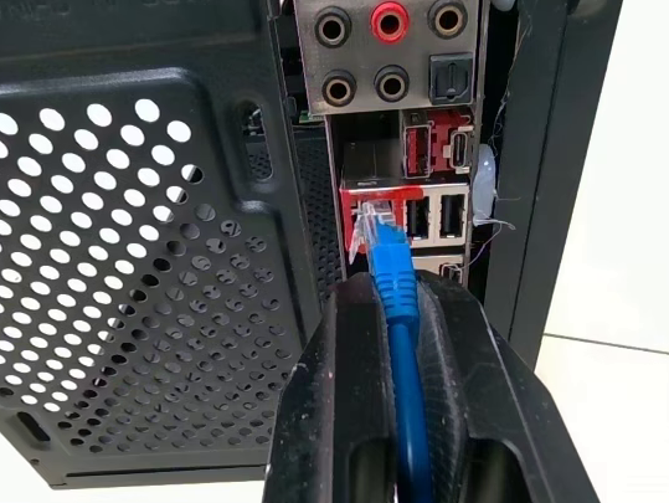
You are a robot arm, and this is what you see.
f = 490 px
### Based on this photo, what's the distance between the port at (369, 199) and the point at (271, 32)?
4.5 cm.

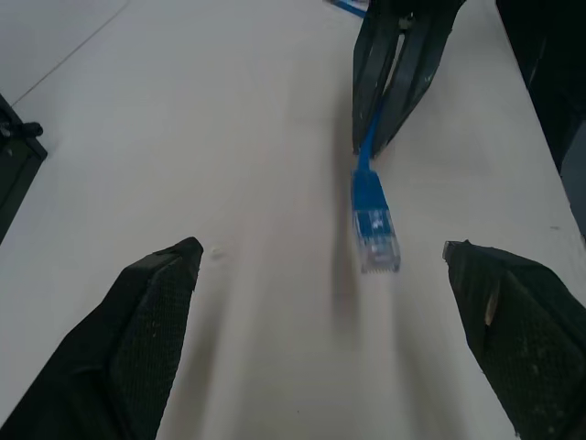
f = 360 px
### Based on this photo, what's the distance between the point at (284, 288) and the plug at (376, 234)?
6.3 cm.

